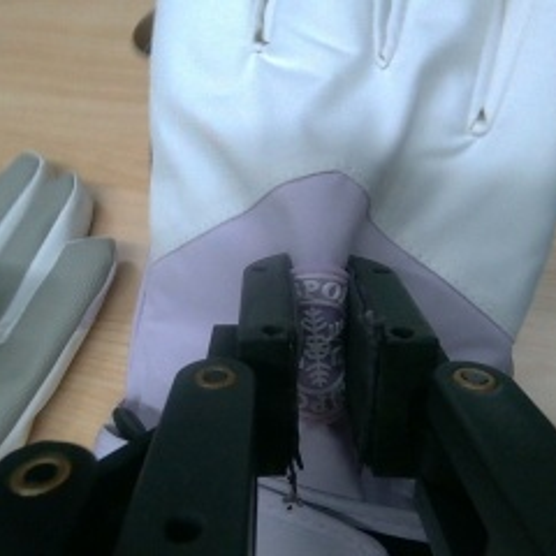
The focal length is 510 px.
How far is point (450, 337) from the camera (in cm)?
11.2
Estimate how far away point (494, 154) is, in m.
0.105
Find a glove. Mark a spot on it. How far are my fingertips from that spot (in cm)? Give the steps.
Where the fingertips would meet: pixel (305, 306), depth ≈ 11.2 cm
Glove: pixel (369, 123), depth ≈ 9.7 cm
Forward = object depth − fingertip depth = 9.7 − 11.2 = -1.5 cm
Right of the fingertips ≈ 1.1 cm
Down from the fingertips ≈ -3.6 cm
Straight-line distance = √(forward² + right² + down²) = √((-1.5)² + 1.1² + (-3.6)²) = 4.1 cm
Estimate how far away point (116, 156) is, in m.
0.260
